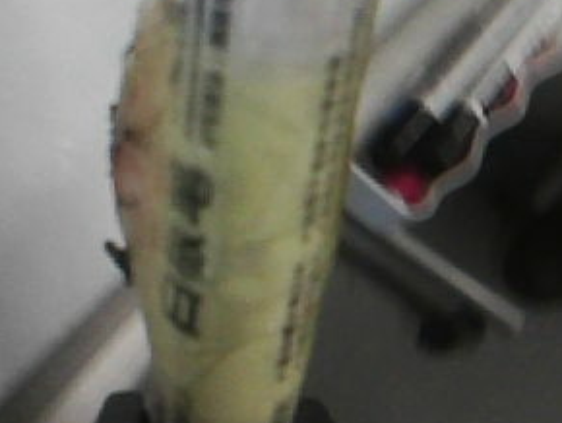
Say the depth of the spot at (504, 398).
Answer: I'd estimate 99.9 cm.
Give me the depth of the spot at (260, 342).
Answer: About 8.5 cm.
Which one is closer to the lens, the spot at (324, 154) or the spot at (33, 383), in this image?
Answer: That would be the spot at (324, 154).
